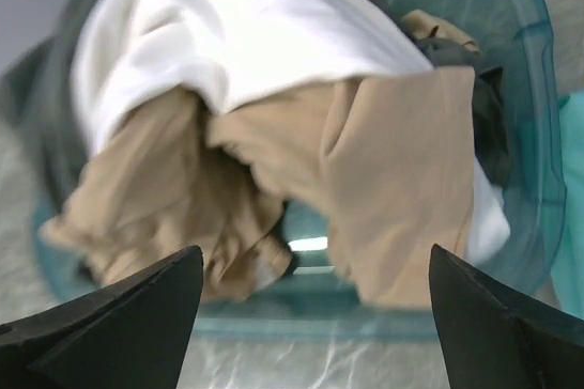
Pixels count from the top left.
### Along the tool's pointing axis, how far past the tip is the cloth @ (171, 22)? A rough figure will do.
about 0.15 m

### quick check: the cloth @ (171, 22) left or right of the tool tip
left

